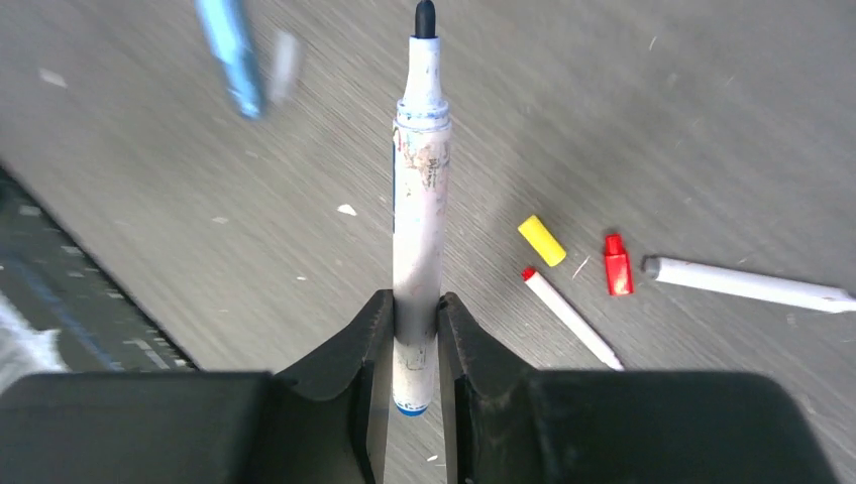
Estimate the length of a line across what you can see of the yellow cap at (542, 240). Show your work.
Real size ≈ 3.1 cm
Endpoints: (525, 220), (560, 262)
Apparent size = sqrt((560 - 525)^2 + (262 - 220)^2) = 55 px
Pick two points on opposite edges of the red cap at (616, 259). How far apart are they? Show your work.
Real size ≈ 3.4 cm
Endpoints: (613, 234), (621, 295)
Apparent size = sqrt((621 - 613)^2 + (295 - 234)^2) = 62 px
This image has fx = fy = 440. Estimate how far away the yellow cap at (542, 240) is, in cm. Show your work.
Distance from the camera = focal length * real size / apparent size = 440 * 3.1 / 55 = 24.8 cm
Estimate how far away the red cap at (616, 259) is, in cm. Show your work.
Distance from the camera = focal length * real size / apparent size = 440 * 3.4 / 62 = 24.1 cm
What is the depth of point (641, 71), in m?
0.230
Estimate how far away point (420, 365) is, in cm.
13.6
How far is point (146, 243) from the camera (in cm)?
35.0
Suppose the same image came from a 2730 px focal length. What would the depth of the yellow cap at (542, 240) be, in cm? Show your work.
Distance from the camera = focal length * real size / apparent size = 2730 * 3.1 / 55 = 153.9 cm
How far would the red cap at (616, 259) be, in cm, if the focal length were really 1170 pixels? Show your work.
Distance from the camera = focal length * real size / apparent size = 1170 * 3.4 / 62 = 64.2 cm
